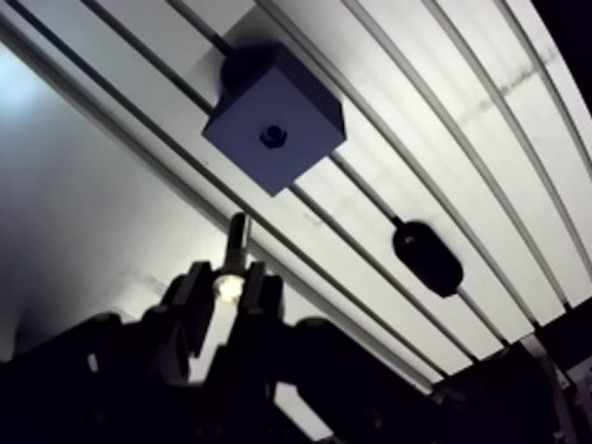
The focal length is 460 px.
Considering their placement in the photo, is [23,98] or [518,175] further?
[518,175]

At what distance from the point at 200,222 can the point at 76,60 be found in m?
0.20

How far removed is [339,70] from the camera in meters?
0.36

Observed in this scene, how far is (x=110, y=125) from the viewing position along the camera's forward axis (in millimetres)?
389

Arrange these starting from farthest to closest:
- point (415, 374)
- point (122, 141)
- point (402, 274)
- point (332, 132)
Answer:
point (415, 374)
point (402, 274)
point (122, 141)
point (332, 132)

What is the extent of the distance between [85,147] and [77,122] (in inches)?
1.03

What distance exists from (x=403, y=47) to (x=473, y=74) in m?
0.07

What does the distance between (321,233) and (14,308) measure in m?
0.44

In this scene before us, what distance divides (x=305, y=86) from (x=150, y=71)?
0.14 meters

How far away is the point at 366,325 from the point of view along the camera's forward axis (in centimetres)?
53.5

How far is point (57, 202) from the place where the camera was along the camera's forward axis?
431 mm

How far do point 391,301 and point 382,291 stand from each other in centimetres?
2.2

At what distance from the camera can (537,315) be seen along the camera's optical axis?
1.705 feet

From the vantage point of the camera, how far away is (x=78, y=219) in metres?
0.44

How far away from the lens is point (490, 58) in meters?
0.34

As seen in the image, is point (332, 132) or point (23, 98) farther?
point (23, 98)

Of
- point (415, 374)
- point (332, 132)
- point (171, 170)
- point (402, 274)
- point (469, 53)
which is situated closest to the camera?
point (332, 132)

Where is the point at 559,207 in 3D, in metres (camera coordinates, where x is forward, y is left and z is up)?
(0.432, -0.285, 0.018)

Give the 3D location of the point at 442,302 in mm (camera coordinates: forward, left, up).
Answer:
(509, -172, -95)

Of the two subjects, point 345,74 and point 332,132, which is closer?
point 332,132

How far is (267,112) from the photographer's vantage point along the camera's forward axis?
30.8 cm

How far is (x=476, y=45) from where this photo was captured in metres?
0.34

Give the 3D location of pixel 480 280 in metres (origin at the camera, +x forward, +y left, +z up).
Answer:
(0.487, -0.211, -0.067)
